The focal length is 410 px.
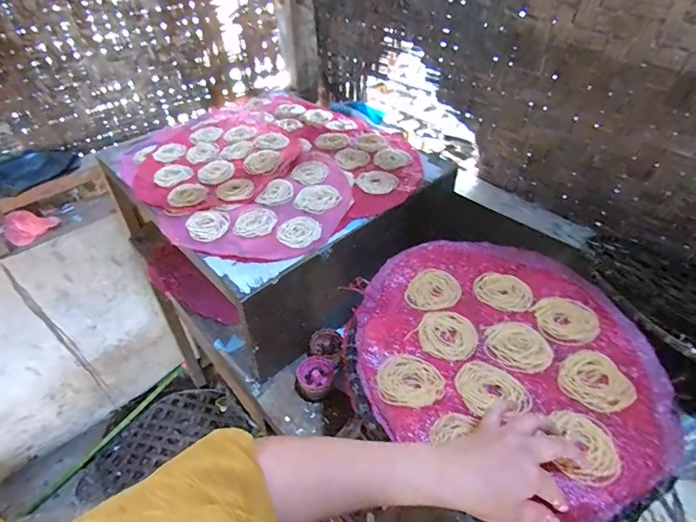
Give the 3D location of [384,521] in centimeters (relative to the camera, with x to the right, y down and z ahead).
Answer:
(5.0, 37.0, 59.7)

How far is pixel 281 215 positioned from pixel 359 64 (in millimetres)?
741

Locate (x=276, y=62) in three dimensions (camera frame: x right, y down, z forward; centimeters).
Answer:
(-23.7, -64.9, 134.1)

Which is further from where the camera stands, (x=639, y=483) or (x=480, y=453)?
(x=639, y=483)

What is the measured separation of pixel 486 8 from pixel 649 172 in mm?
446

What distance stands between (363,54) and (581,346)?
1009 mm

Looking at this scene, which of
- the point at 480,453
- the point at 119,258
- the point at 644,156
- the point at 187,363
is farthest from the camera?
the point at 187,363

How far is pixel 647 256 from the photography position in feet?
2.76

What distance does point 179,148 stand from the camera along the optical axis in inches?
34.74

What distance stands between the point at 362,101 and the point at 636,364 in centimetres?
105.4

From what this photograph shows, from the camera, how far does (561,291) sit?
1.972 feet

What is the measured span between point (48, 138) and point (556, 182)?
126.5 cm

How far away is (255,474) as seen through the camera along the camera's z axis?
341mm

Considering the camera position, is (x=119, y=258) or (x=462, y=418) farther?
(x=119, y=258)

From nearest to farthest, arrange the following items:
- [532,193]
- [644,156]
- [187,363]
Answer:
1. [644,156]
2. [532,193]
3. [187,363]

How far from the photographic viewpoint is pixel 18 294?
100.5cm

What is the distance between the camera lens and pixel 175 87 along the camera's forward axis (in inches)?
46.58

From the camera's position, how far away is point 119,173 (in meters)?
0.85

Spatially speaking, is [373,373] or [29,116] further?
[29,116]

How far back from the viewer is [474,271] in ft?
2.06

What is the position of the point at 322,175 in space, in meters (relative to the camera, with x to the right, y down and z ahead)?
(-0.051, -0.163, 0.789)

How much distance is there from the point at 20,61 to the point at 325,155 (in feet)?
2.54

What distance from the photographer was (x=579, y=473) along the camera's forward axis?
426mm
